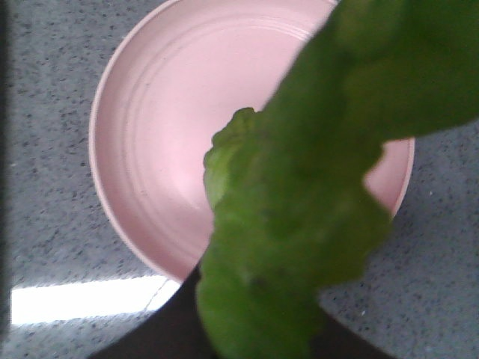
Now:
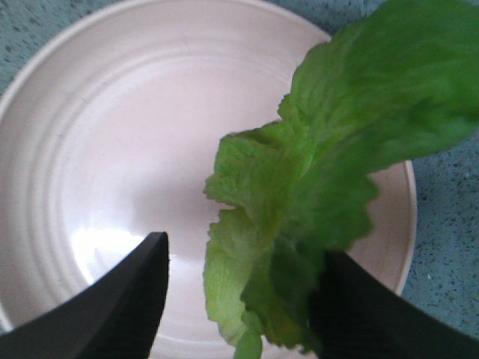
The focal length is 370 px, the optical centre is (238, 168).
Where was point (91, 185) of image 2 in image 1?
[167, 122]
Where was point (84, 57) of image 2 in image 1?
[169, 27]
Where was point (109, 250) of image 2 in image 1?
[178, 171]
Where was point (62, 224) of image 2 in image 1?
[145, 149]
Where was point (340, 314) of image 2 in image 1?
on the gripper
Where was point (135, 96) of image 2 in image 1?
[201, 59]
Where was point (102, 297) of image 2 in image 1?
on the gripper
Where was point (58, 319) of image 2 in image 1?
on the gripper
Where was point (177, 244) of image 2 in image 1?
hidden
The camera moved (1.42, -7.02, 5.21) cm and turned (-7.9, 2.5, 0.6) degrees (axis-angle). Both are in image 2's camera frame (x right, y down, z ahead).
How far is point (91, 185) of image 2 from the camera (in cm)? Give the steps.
Same point in image 1: (167, 122)
Lens distortion: small
Corrected for the turn = (167, 122) rotated by (7.9, -2.5, -0.6) degrees = (147, 69)
Shift in y = 69 - 185 = -116 px
Pixels from centre = 69 - 168 = -99 px
Depth = (focal length * move down - pixels from centre * move ahead) / shift = (370 * (-7.02) - (-99) * 5.21) / (-116) = (-2597.4 - (-515.79)) / (-116) = -2081.61 / (-116) = 17.9 cm
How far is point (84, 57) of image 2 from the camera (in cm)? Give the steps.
Same point in image 1: (169, 27)
Lens distortion: small
Corrected for the turn = (169, 27) rotated by (7.9, -2.5, -0.6) degrees = (145, -36)
Shift in y = -36 - 57 = -93 px
Pixels from centre = -36 - 168 = -204 px
Depth = (focal length * move down - pixels from centre * move ahead) / shift = (370 * (-7.02) - (-204) * 5.21) / (-93) = (-2597.4 - (-1062.84)) / (-93) = -1534.56 / (-93) = 16.5 cm
